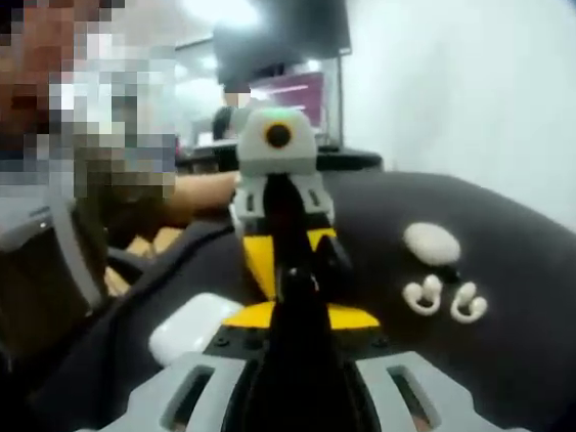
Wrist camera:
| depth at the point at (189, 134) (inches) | 89 |
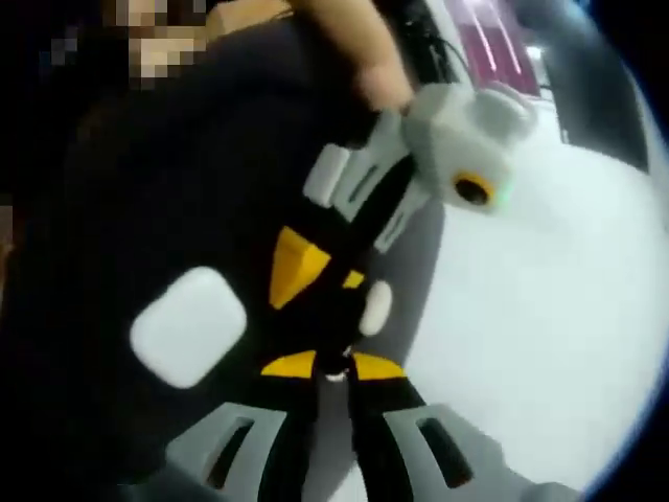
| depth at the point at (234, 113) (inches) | 4 |
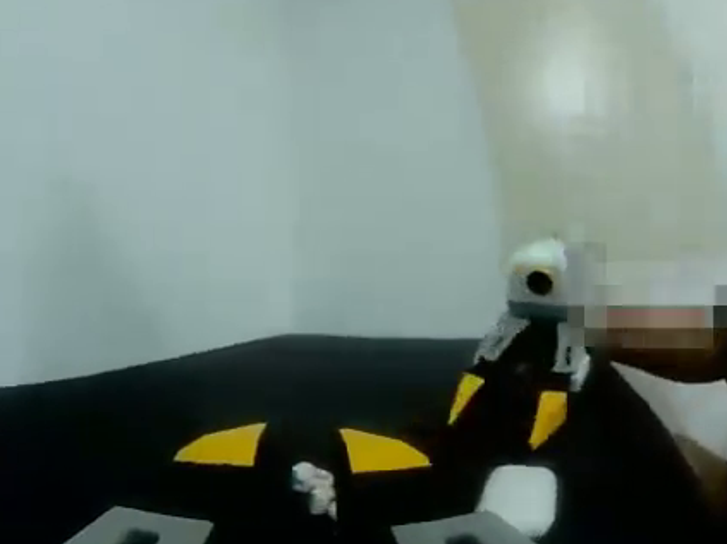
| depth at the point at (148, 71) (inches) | 19 |
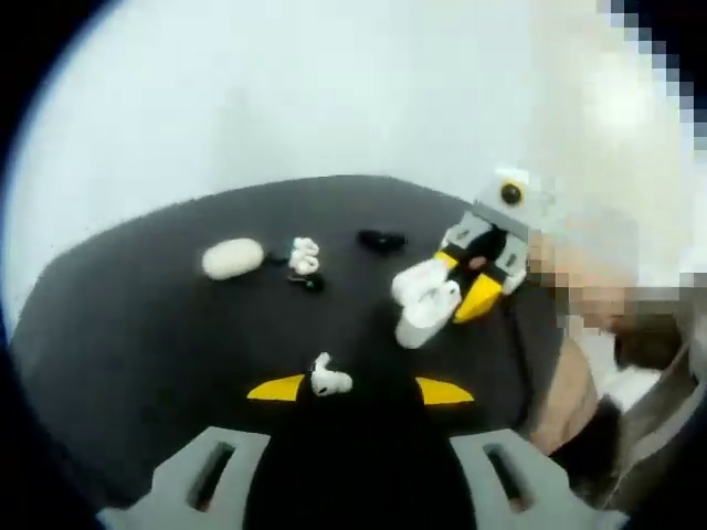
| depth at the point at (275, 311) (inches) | 7 |
